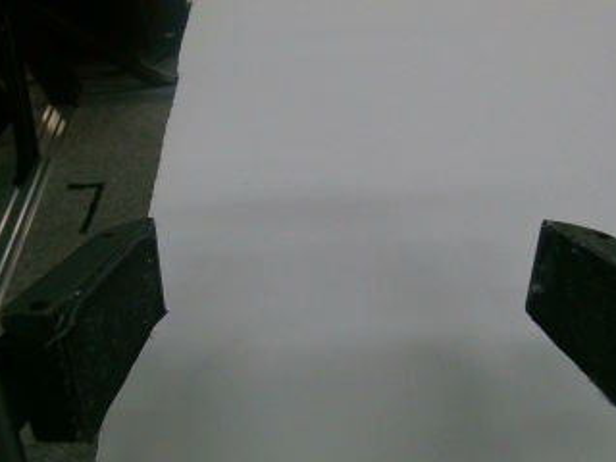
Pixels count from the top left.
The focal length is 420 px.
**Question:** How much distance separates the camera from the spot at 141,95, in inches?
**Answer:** 49.3 in.

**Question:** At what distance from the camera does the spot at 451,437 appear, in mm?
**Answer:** 132 mm.

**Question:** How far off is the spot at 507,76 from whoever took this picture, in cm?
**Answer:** 23.6 cm.

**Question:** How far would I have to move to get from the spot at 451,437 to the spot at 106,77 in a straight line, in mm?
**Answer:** 1371 mm.

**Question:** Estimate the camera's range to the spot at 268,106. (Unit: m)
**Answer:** 0.232 m.

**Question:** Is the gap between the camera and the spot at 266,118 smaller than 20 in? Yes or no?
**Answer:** Yes.

